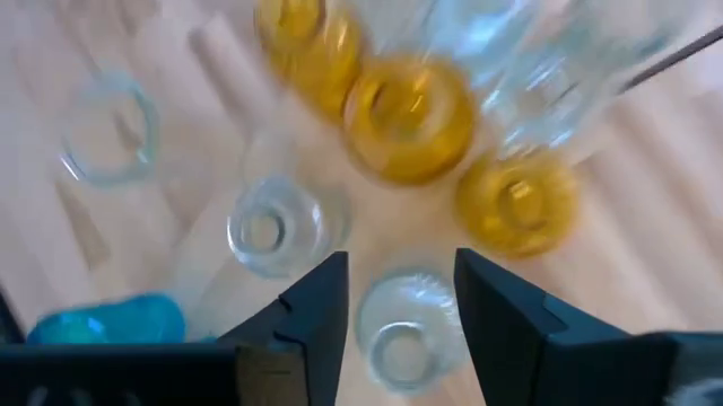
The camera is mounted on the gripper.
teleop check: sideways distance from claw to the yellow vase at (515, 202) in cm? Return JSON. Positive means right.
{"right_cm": 5.5}

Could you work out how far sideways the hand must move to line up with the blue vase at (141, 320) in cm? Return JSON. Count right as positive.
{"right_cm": -17.3}

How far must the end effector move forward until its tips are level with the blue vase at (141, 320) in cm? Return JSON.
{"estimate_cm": 11.7}

